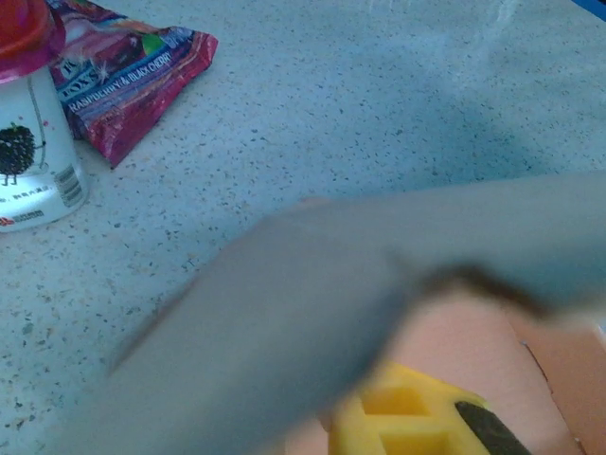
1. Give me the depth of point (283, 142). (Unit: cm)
25.5cm
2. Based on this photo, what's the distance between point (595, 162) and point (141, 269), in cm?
34.4cm
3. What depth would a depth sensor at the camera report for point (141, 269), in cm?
18.8cm
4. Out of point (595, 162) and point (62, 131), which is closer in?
point (62, 131)
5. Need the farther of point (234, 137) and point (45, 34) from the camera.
point (234, 137)
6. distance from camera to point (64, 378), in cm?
15.5cm
